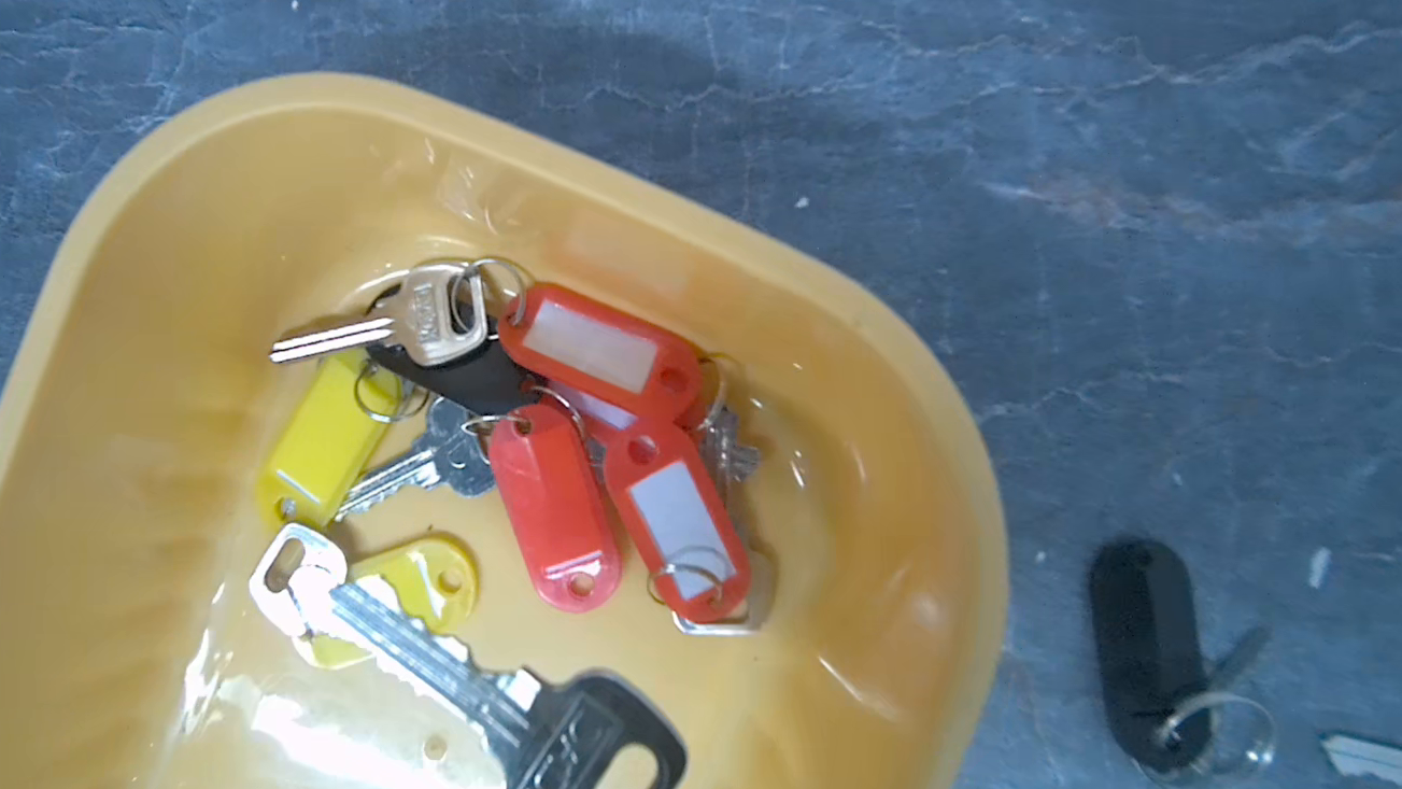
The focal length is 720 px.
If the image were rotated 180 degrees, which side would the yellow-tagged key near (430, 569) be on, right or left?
Right
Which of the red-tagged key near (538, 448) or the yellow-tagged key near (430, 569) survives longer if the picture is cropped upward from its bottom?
The red-tagged key
